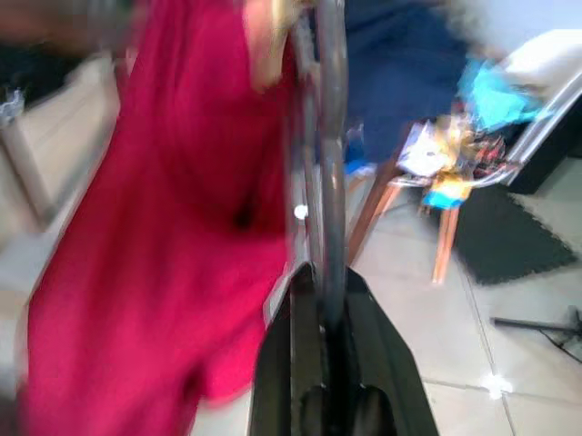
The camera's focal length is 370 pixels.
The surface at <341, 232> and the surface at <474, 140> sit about 89 cm from each other.
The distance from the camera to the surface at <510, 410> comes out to 85 cm.
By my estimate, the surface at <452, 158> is 87 cm from the camera.
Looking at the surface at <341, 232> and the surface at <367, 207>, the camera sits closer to the surface at <341, 232>.
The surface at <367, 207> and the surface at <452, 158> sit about 23 cm from each other.
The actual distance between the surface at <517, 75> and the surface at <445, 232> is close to 42 cm.
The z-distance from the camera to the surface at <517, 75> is 83 cm.
